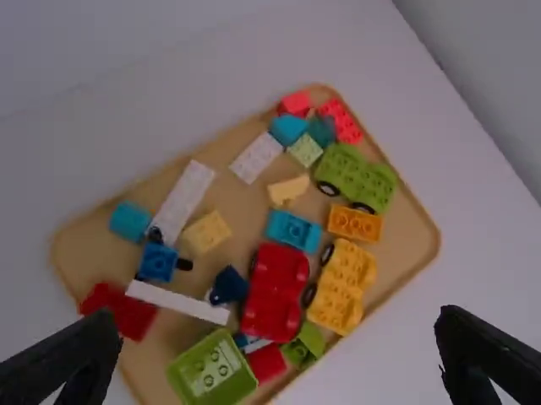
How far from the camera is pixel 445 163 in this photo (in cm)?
45.0

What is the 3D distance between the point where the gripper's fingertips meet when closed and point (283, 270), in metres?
0.255

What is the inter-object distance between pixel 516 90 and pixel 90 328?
542 millimetres

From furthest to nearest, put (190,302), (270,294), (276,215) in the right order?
(276,215) → (270,294) → (190,302)

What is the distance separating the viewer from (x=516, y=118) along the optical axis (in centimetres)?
45.5

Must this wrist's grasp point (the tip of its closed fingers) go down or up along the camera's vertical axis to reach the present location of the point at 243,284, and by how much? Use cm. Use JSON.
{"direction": "down", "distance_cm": 4.5}

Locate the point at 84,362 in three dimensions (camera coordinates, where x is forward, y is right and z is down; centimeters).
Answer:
(7.8, -4.6, 3.7)

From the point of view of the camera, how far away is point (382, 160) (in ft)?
1.395

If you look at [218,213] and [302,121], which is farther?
[302,121]

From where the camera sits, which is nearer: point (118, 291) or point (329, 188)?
point (118, 291)

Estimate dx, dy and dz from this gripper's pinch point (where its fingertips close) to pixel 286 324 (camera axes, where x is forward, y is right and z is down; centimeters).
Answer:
(23.6, 0.9, 8.5)

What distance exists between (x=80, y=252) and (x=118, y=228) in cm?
5.2

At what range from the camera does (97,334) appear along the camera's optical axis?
8.4cm

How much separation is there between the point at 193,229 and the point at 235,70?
0.214 meters

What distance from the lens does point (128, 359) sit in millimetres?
327

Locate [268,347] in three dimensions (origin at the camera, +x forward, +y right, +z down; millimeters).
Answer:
(337, -10, 145)

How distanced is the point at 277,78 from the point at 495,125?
0.331 m

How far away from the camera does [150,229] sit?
34.3 cm

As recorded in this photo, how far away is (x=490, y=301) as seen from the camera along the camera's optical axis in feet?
1.365

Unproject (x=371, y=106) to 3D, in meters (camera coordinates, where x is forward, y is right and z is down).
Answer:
(0.447, 0.127, -0.135)

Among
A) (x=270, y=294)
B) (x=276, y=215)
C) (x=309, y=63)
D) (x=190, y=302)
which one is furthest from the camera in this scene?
(x=309, y=63)

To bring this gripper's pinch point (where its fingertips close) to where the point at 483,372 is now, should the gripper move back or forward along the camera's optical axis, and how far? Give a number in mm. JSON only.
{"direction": "back", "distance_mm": 20}

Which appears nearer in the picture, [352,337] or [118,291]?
[118,291]

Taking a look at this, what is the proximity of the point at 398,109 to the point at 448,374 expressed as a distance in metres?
0.425

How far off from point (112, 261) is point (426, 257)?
1.196 ft

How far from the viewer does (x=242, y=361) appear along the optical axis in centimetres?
30.7

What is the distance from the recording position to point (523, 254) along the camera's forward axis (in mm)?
441
